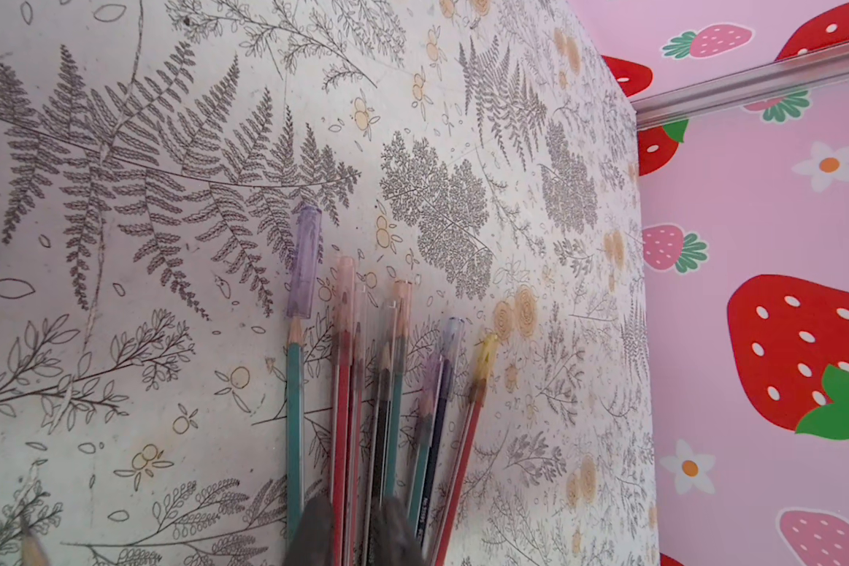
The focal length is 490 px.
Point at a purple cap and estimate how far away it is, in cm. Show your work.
Pixel: (309, 218)
Edge pixels: (298, 316), (311, 205)
Size in the image = √((311 - 298)² + (316 - 205)²) = 112 px
Real size ≈ 4.6 cm
Depth = focal length · real size / size in the image = 490 · 4.6 / 112 = 20.1 cm
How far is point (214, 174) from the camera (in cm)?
19.2
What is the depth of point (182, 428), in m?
0.171
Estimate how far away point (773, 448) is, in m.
0.577
